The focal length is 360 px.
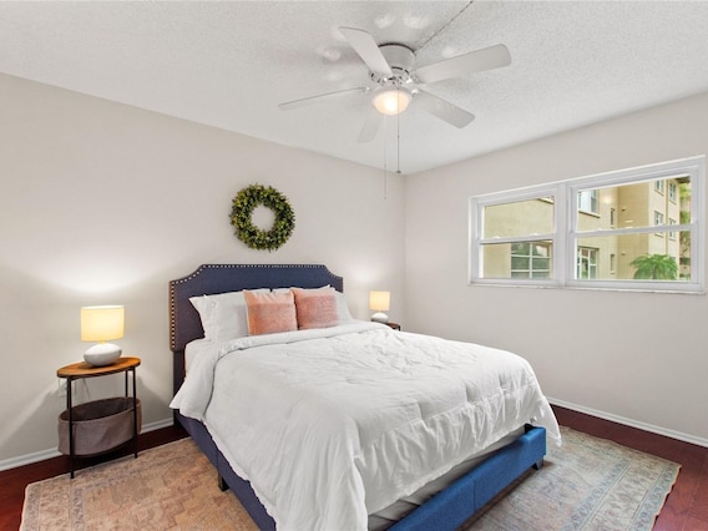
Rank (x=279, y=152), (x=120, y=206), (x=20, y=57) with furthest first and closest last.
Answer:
(x=279, y=152), (x=120, y=206), (x=20, y=57)

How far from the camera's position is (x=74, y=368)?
2.38m

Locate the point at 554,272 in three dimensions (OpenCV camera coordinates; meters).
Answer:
(1.99, 0.07, 3.47)

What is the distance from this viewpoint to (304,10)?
1786 mm

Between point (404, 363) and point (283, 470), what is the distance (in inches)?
36.3

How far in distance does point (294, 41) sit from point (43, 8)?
1.23 m

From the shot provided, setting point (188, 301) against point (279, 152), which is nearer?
point (188, 301)

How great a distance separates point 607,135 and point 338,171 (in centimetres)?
264

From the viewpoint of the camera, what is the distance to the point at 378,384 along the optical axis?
5.72 feet

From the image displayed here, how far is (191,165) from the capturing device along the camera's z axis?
10.4ft

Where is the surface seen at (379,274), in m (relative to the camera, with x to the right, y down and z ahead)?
(0.34, 0.12, 4.59)

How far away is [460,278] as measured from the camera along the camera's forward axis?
4.18 metres

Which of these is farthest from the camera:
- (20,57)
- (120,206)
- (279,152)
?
(279,152)

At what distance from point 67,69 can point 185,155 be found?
908 mm

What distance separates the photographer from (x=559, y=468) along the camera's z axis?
223cm

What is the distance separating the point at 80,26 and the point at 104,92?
2.67 ft

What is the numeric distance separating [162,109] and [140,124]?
213mm

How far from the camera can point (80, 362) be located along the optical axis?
2.64m

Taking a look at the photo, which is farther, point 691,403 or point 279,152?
point 279,152

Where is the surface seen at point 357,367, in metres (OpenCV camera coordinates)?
(0.02, 0.59, 2.07)

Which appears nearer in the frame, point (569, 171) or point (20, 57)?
point (20, 57)

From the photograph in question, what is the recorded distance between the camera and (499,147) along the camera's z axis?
370 centimetres

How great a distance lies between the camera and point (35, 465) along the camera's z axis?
245cm
